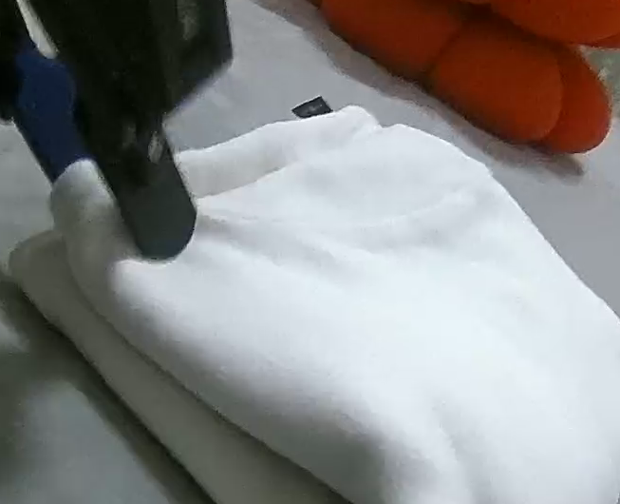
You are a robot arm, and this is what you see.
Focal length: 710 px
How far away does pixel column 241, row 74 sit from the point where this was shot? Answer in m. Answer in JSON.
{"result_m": 0.392}

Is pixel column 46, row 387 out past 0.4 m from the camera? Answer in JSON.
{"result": false}

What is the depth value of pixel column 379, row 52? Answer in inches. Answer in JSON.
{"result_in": 20.9}

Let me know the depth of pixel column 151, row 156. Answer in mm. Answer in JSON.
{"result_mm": 136}

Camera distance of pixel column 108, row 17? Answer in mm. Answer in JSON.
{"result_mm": 109}

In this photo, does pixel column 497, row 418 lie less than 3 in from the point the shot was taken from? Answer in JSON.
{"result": false}

